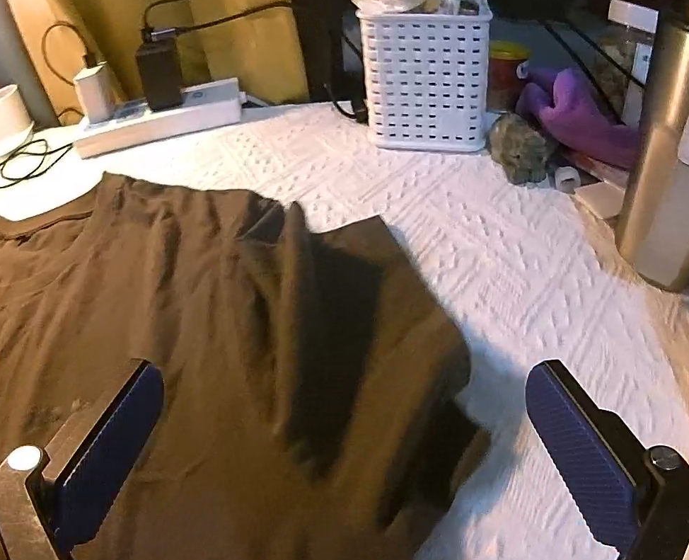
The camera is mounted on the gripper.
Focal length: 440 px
closer to viewer the point at (x=272, y=277) vs the point at (x=412, y=124):
point at (x=272, y=277)
direct distance the point at (x=555, y=69)–the point at (x=204, y=195) (centimetres):
31
distance camera to the point at (x=263, y=238) (centimetres):
26
the point at (x=263, y=238) / the point at (x=412, y=124) distance (centimetres):
16
